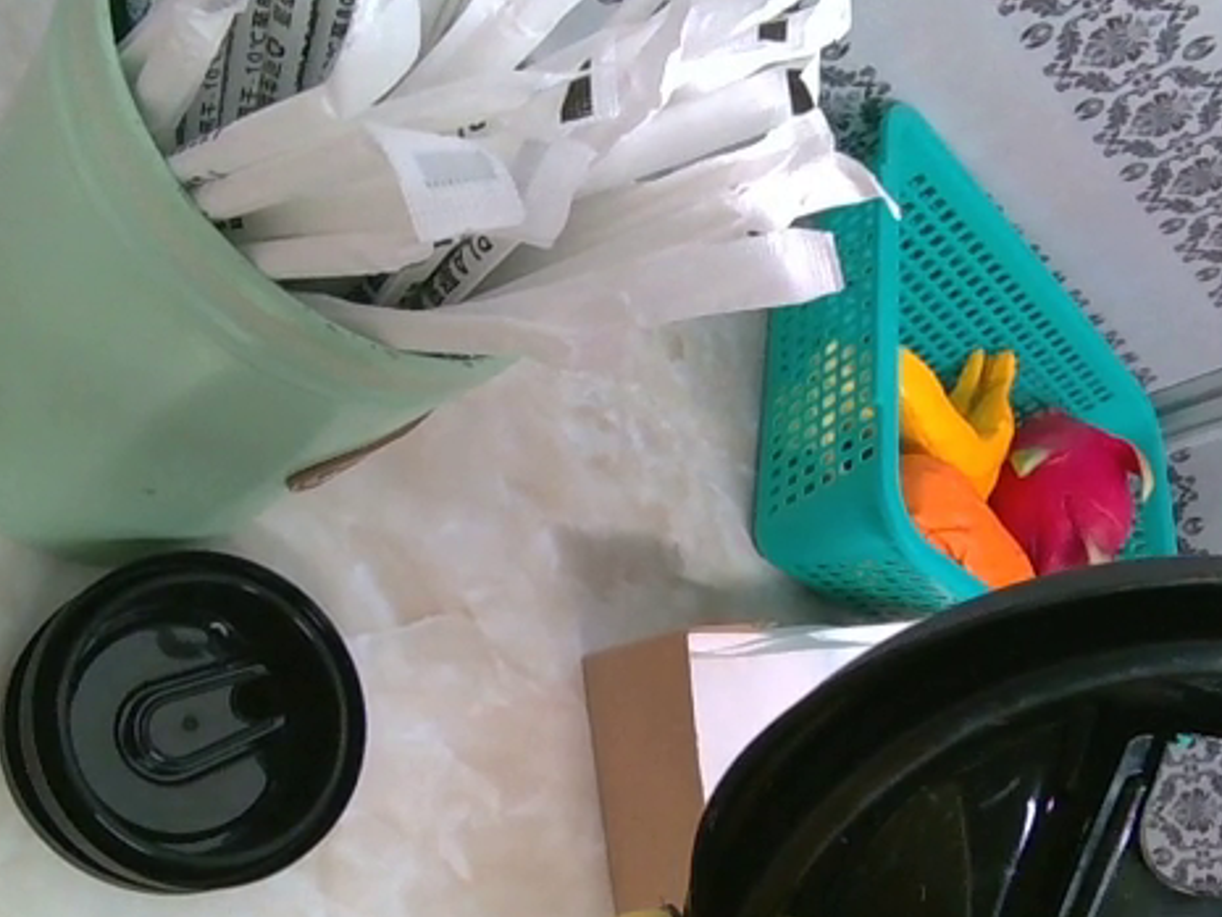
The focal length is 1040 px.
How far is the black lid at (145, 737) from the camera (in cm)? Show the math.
Actual span ≈ 9.0 cm
Endpoints: (12, 782), (353, 668)
Span in the image = sqrt((353 - 12)^2 + (782 - 668)^2) = 360 px
Depth = focal length * actual span / span in the image = 1040 * 9.0 / 360 = 26.0 cm
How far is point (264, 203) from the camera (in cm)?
16.6
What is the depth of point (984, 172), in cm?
57.9
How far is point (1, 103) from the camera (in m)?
0.300
